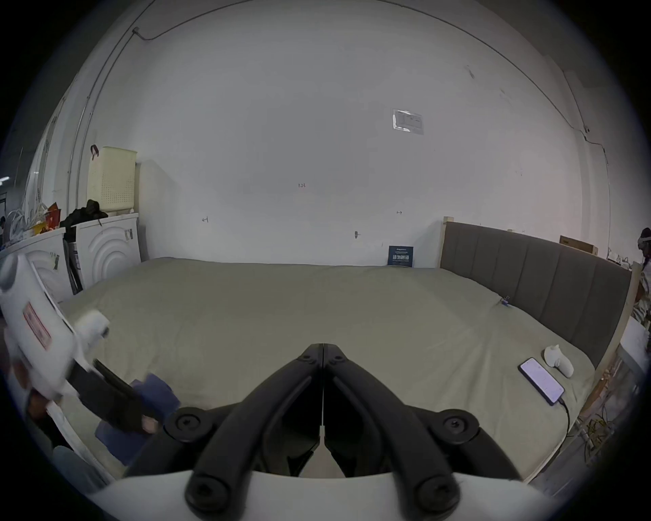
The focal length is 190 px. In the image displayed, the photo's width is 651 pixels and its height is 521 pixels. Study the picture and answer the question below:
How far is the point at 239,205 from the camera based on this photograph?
1.070 metres

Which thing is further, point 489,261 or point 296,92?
point 296,92

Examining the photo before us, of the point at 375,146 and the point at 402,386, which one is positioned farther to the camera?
the point at 375,146

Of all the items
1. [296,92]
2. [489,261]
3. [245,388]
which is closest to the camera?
[245,388]

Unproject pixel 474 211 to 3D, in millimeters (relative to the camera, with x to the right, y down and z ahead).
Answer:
(1108, -371, 1128)

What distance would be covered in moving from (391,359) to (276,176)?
1.070 metres

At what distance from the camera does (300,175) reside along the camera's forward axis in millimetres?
1049

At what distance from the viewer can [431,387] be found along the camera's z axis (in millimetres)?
288

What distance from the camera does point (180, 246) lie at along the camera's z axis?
3.621ft

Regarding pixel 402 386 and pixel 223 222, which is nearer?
pixel 402 386

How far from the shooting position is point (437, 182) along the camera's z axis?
1078mm

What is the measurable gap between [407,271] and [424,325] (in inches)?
22.19

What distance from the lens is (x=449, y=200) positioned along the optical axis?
43.66 inches

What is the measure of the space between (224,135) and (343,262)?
1130 millimetres

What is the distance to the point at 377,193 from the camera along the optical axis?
1.092 metres

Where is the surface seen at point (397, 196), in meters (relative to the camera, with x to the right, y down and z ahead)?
(0.444, -0.400, 1.098)

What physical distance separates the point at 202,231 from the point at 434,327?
4.386 ft

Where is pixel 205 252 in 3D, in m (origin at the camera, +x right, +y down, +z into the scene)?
(-0.800, -0.056, 1.126)

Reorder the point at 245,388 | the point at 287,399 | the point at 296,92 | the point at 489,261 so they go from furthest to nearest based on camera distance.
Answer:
the point at 296,92, the point at 489,261, the point at 245,388, the point at 287,399

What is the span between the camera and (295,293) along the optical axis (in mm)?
706

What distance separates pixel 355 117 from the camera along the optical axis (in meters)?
0.966

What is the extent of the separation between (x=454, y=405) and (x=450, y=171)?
53.33 inches

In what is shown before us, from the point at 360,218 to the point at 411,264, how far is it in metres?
0.461
